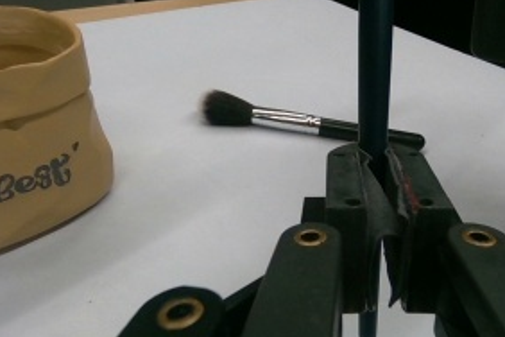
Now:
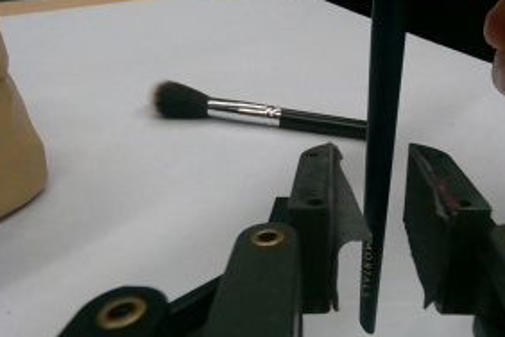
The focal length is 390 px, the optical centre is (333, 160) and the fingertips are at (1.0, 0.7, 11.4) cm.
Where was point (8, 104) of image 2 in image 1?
[88, 116]
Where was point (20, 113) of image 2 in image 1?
[96, 124]
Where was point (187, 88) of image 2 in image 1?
[232, 97]
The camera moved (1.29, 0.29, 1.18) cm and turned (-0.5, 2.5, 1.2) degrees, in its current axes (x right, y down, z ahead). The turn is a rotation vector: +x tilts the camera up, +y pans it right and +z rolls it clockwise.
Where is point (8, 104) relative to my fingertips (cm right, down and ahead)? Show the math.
Same point in image 1: (88, 116)
Lens distortion: small
Corrected for the turn = (88, 116) rotated by (0.5, -2.5, -1.2) degrees = (62, 117)
Disparity in x = 62 - 8 = 54 px
Pixels from centre = 62 - 333 = -271 px
Depth = (focal length * move right - pixels from centre * move ahead) / disparity = (390 * 1.29 - (-271) * 1.18) / 54 = (503.1 - (-319.78)) / 54 = 822.88 / 54 = 15.2 cm
Right of the camera = (x - centre x) * depth / focal length = (8 - 333) * 15.2 / 390 = -12.7 cm
Down from the camera = (y - centre y) * depth / focal length = (104 - 160) * 15.2 / 390 = -2.2 cm
Offset = (right, down, depth) - fingertips = (-12.7, -2.2, 15.2) - (1.0, 0.7, 11.4) = (-13.7, -2.9, 3.8) cm
If I closed now, would that point be between the fingertips? no
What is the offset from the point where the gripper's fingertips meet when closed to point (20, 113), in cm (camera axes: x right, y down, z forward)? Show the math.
Same point in image 1: (96, 124)
Lens distortion: small
Corrected for the turn = (96, 124) rotated by (0.5, -2.5, -1.2) degrees = (71, 125)
Disparity in x = 71 - 20 = 51 px
Pixels from centre = 71 - 333 = -262 px
Depth = (focal length * move right - pixels from centre * move ahead) / disparity = (390 * 1.29 - (-262) * 1.18) / 51 = (503.1 - (-309.16)) / 51 = 812.26 / 51 = 15.9 cm
Right of the camera = (x - centre x) * depth / focal length = (20 - 333) * 15.9 / 390 = -12.8 cm
Down from the camera = (y - centre y) * depth / focal length = (113 - 160) * 15.9 / 390 = -1.9 cm
Offset = (right, down, depth) - fingertips = (-12.8, -1.9, 15.9) - (1.0, 0.7, 11.4) = (-13.8, -2.6, 4.5) cm
If I closed now, would that point be between the fingertips? no
